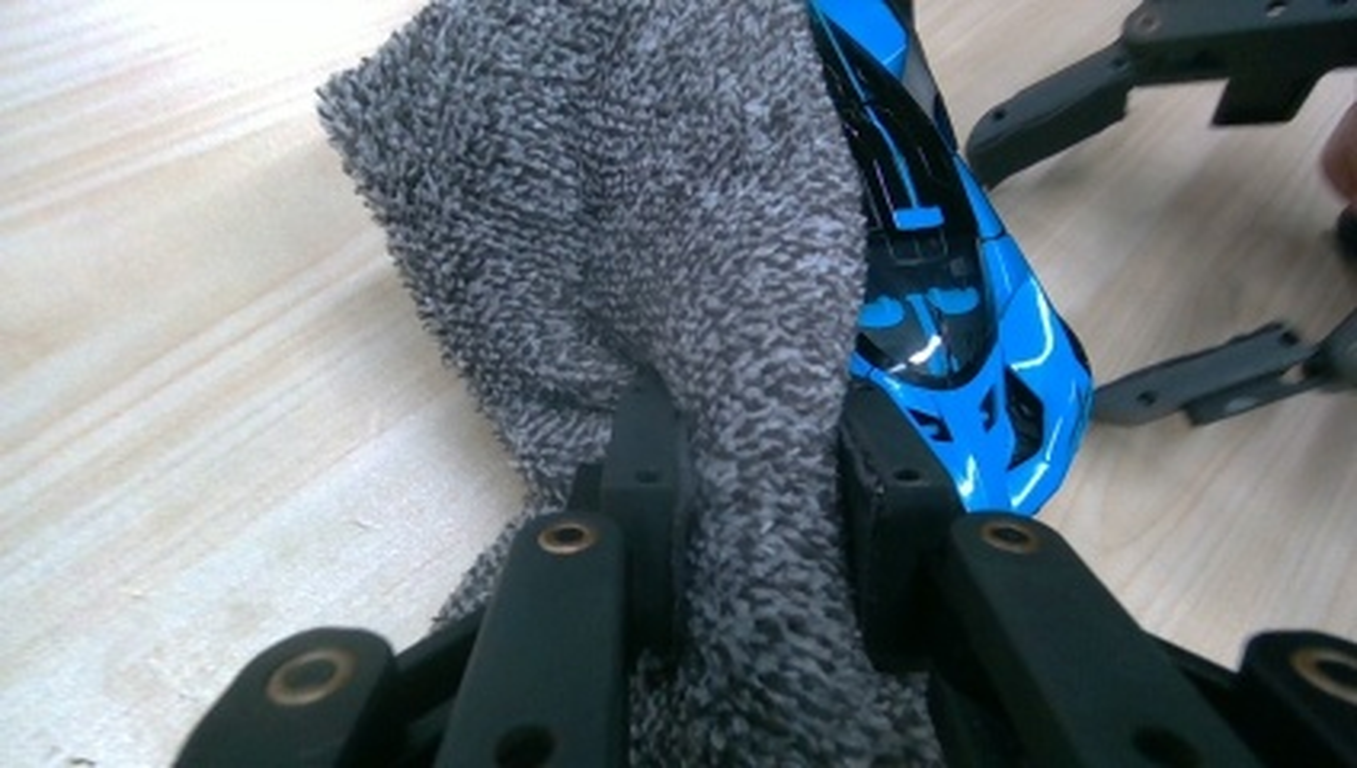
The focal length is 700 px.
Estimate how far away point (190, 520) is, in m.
0.12
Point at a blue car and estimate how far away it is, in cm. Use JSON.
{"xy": [968, 350], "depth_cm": 13.8}
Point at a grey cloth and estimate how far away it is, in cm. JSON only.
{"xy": [590, 145], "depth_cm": 9.8}
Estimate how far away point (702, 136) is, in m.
0.09
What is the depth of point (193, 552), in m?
0.12
